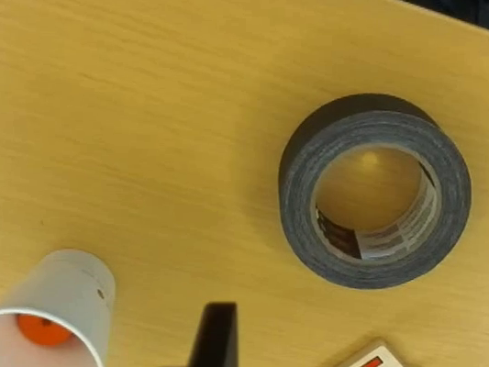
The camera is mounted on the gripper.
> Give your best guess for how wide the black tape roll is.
4.7 in
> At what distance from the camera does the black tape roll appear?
17.4 in
